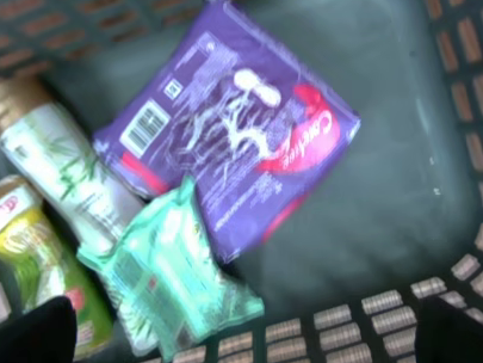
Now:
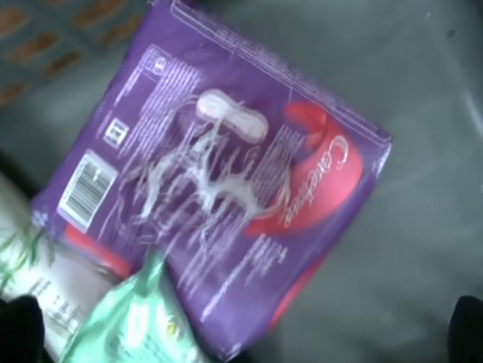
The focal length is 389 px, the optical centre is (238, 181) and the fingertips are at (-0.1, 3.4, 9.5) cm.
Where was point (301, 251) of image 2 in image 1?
[291, 187]
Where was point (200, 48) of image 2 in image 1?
[241, 38]
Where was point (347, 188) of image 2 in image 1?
[328, 147]
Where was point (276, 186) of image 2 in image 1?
[282, 137]
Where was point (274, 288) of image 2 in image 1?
[270, 211]
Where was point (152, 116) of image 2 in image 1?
[201, 80]
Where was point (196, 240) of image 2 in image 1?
[221, 170]
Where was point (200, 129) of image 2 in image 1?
[235, 93]
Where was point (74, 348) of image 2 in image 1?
[128, 233]
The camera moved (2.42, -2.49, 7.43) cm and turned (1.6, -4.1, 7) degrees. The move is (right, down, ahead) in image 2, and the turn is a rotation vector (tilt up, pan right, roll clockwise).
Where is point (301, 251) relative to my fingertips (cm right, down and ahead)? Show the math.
Same point in image 1: (291, 187)
Lens distortion: small
Without the rotation = (291, 187) rotated by (-1.6, 4.1, -7) degrees = (321, 190)
Shift in y = 190 − 251 = -61 px
Pixels from centre = 190 − 181 = 9 px
Depth = (focal length × move down − pixels from centre × move ahead) ÷ shift = (389 × (-2.49) − 9 × 7.43) ÷ (-61) = (-968.61 − 66.87) ÷ (-61) = -1035.48 ÷ (-61) = 17.0 cm
Right of the camera = (x − centre x) × depth ÷ focal length = (301 − 238) × 17.0 ÷ 389 = 2.8 cm
Down from the camera = (y − centre y) × depth ÷ focal length = (251 − 181) × 17.0 ÷ 389 = 3.1 cm
From the fingertips = (right, down, depth) − fingertips = (2.8, 3.1, 17.0) − (-0.1, 3.4, 9.5) = (2.9, -0.3, 7.5) cm
Between the fingers? no
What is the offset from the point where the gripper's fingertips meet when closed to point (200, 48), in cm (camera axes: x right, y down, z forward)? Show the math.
Same point in image 1: (241, 38)
Lens distortion: small
Without the rotation = (241, 38) rotated by (-1.6, 4.1, -7) degrees = (252, 49)
Shift in x = 252 − 200 = 52 px
Pixels from centre = 252 − 238 = 14 px
Depth = (focal length × move right − pixels from centre × move ahead) ÷ shift = (389 × 2.42 − 14 × 7.43) ÷ 52 = (941.38 − 104.02) ÷ 52 = 837.36 ÷ 52 = 16.1 cm
Right of the camera = (x − centre x) × depth ÷ focal length = (200 − 238) × 16.1 ÷ 389 = -1.6 cm
Down from the camera = (y − centre y) × depth ÷ focal length = (48 − 181) × 16.1 ÷ 389 = -5.5 cm
From the fingertips = (right, down, depth) − fingertips = (-1.6, -5.5, 16.1) − (-0.1, 3.4, 9.5) = (-1.5, -8.9, 6.6) cm
Between the fingers? no
